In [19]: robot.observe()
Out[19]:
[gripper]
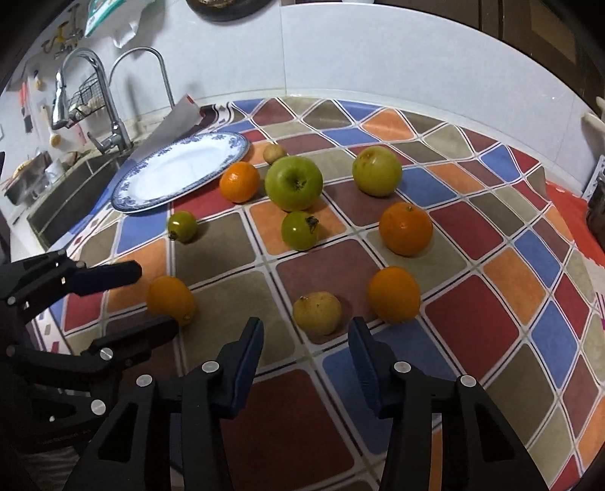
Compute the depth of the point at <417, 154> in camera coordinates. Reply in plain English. 11.3 inches.
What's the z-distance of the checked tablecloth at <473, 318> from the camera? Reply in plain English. Estimated at 5.2 inches.
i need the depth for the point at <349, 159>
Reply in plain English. Roughly 10.6 inches.
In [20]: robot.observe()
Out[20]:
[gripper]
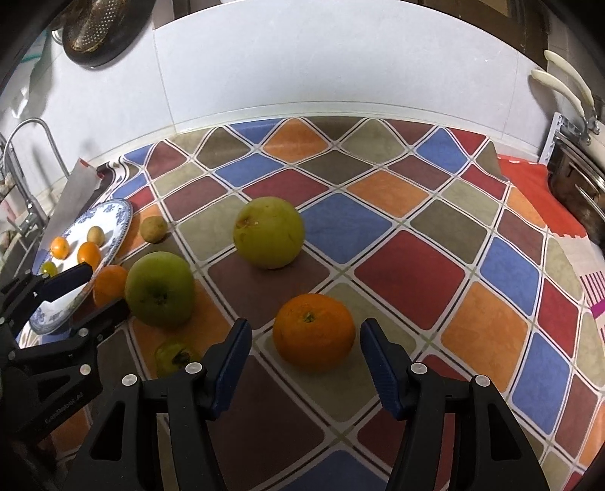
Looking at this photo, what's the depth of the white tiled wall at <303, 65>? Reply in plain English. 9.4 inches, roughly.
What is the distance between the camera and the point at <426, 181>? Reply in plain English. I'd say 9.4 inches.
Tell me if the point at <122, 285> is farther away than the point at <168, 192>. no
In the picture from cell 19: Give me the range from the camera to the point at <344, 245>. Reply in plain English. It's about 7.1 inches away.
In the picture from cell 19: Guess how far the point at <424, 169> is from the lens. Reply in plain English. Estimated at 10.2 inches.
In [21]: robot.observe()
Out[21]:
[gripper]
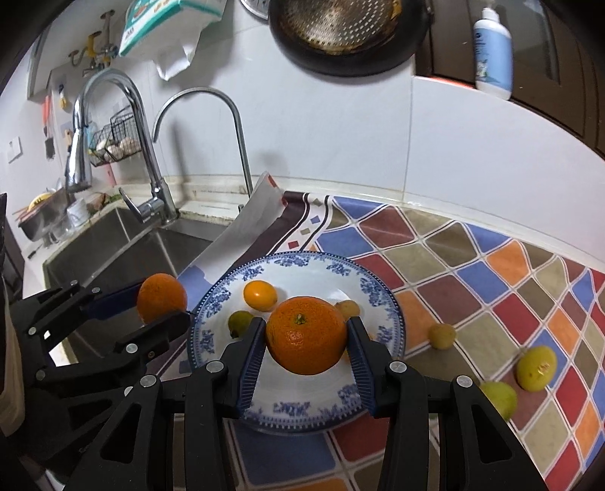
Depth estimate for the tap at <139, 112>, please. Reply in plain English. 12.3 inches.
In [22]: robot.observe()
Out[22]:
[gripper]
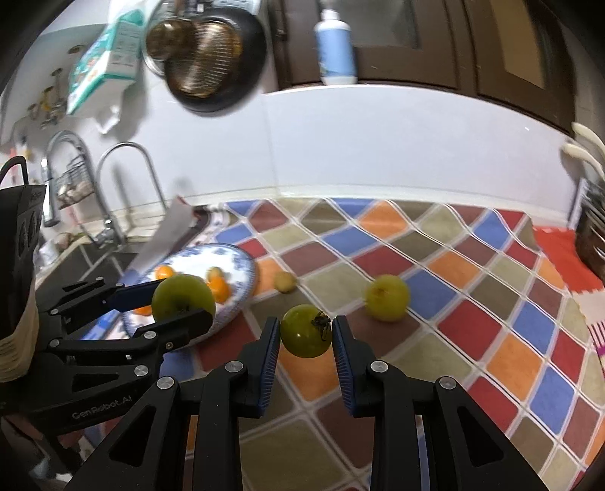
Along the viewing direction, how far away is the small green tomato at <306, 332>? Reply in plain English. I'd say 4.5 inches.
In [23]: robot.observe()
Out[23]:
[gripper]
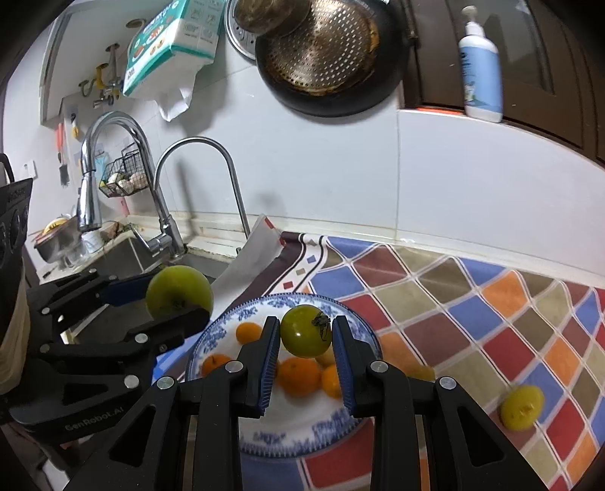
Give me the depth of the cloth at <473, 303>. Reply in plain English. Approximately 10.7 inches.
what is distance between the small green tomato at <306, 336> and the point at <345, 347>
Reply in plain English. approx 1.0 inches
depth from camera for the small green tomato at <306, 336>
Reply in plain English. Roughly 4.5 inches.
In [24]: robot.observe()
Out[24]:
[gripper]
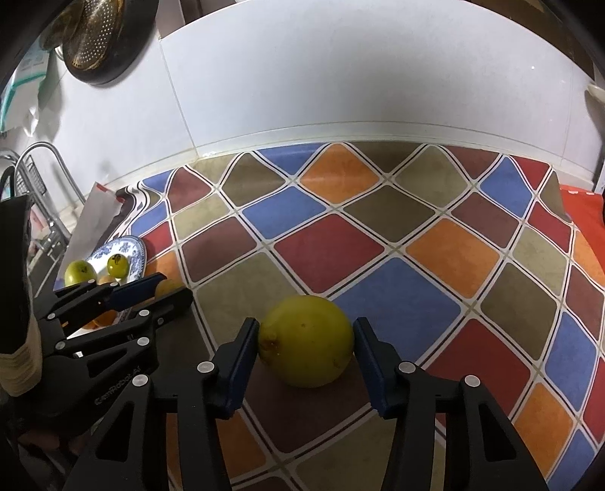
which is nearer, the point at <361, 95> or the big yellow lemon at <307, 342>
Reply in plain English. It's the big yellow lemon at <307, 342>.
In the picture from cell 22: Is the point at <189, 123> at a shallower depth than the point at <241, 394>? no
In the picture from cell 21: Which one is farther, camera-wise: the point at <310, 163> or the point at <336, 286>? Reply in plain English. It's the point at <310, 163>.
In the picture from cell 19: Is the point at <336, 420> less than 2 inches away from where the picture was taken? no
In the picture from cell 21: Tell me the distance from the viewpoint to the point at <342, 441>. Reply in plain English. 5.5 inches from the camera.
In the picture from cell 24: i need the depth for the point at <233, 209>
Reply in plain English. About 10.0 inches.
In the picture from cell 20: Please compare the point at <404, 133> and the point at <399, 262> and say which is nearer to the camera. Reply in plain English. I'd say the point at <399, 262>.
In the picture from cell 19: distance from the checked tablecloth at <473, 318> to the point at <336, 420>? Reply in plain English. Just about 4.6 inches.
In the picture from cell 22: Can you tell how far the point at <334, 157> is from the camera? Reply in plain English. Looks like 15.1 inches.
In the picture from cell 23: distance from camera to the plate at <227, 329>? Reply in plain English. Around 11.1 inches.
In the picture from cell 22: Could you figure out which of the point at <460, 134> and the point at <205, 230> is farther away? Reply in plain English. The more distant is the point at <205, 230>.
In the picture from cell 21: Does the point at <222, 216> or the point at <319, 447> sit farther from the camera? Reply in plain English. The point at <222, 216> sits farther back.
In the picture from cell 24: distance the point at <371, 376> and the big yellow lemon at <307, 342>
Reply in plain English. Just about 1.2 inches.
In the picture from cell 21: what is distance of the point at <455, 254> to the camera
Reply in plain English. 11.8 inches or so.
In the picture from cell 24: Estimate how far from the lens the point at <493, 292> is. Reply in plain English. Roughly 5.2 inches.
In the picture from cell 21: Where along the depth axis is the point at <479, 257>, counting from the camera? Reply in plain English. About 11.4 inches from the camera.
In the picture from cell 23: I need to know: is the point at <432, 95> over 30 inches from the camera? no
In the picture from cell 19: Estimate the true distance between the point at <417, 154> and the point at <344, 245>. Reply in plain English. 8.8 inches
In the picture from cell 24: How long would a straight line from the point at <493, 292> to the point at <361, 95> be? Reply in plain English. The distance is about 9.4 inches.
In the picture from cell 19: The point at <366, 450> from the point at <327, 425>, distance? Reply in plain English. Around 1.1 inches.
